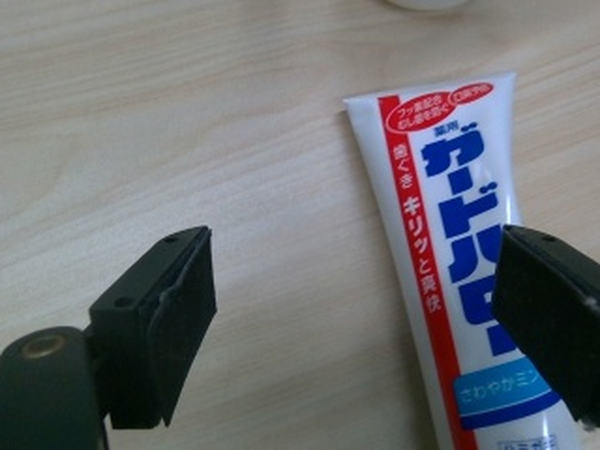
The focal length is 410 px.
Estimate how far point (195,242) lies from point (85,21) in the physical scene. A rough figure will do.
That's roughly 122 mm.
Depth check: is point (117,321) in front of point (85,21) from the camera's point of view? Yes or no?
Yes
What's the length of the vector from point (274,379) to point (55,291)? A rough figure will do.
That's roughly 81 mm.
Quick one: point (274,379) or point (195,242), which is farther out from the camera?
Point (274,379) is further away.
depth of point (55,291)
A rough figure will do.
Point (55,291) sits about 141 mm away.
